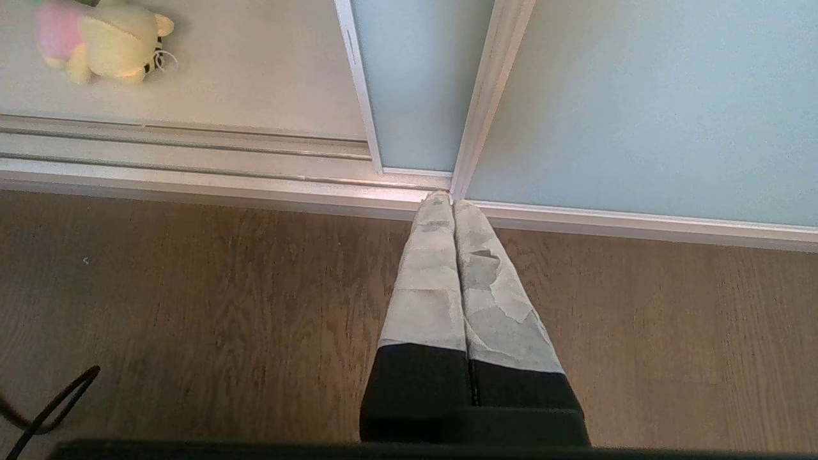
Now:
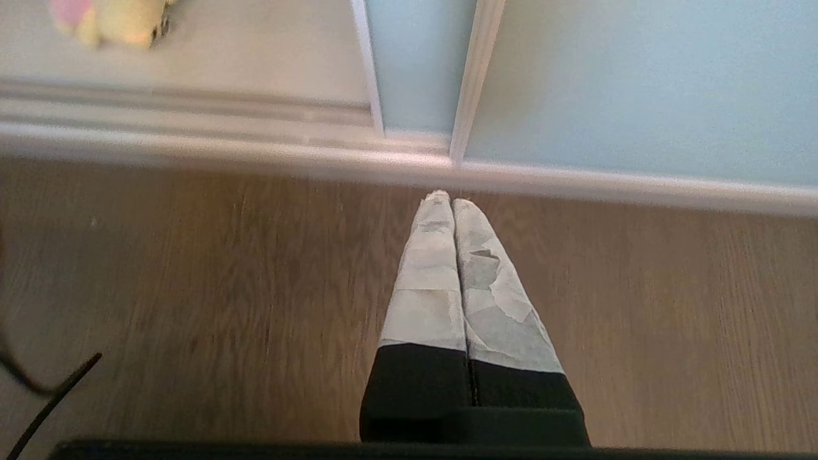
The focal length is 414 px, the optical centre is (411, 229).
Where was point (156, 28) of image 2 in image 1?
[148, 63]
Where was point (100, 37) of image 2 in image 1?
[90, 73]
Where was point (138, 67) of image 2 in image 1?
[130, 101]
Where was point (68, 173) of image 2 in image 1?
[59, 208]
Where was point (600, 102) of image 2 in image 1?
[605, 152]
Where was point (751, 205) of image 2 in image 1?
[758, 240]
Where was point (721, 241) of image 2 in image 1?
[728, 277]
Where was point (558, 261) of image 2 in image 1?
[561, 299]
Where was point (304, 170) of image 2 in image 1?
[301, 205]
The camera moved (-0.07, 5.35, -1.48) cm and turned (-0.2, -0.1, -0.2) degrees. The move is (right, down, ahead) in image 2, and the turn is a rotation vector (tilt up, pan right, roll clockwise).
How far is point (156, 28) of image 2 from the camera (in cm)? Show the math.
In image 1: (148, 63)
Lens distortion: small
Without the rotation = (148, 63) rotated by (0.2, 0.1, 0.2) degrees = (149, 61)
Shift in y = 61 − 28 = 33 px
Pixels from centre = 61 − 229 = -168 px
Depth = (focal length × move down − pixels from centre × move ahead) / shift = (414 × 5.35 − (-168) × (-1.48)) / 33 = (2214.9 − 248.64) / 33 = 1966.26 / 33 = 59.6 cm
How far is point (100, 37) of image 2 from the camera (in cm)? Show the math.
In image 1: (90, 73)
Lens distortion: small
Without the rotation = (90, 73) rotated by (0.2, 0.1, 0.2) degrees = (91, 70)
Shift in y = 70 − 37 = 33 px
Pixels from centre = 70 − 229 = -159 px
Depth = (focal length × move down − pixels from centre × move ahead) / shift = (414 × 5.35 − (-159) × (-1.48)) / 33 = (2214.9 − 235.32) / 33 = 1979.58 / 33 = 60.0 cm
